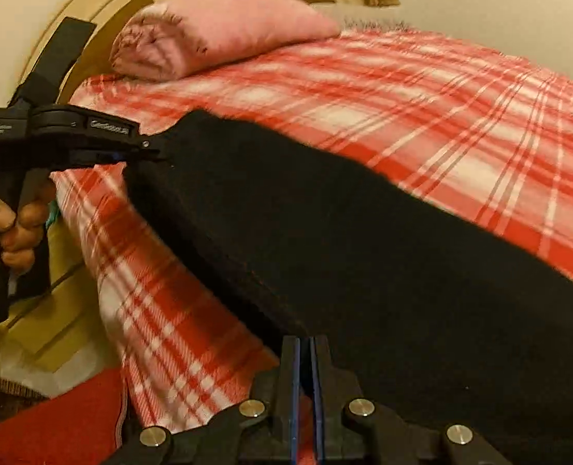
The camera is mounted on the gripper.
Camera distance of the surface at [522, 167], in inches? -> 10.8
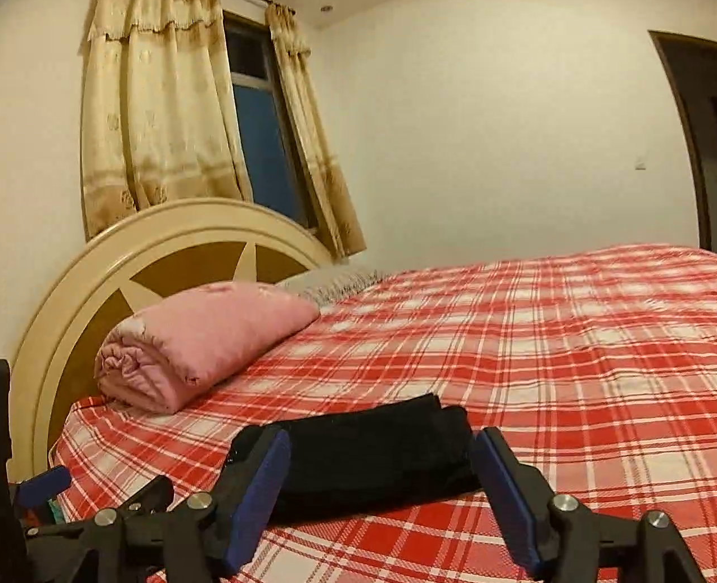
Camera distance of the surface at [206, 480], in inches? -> 15.2
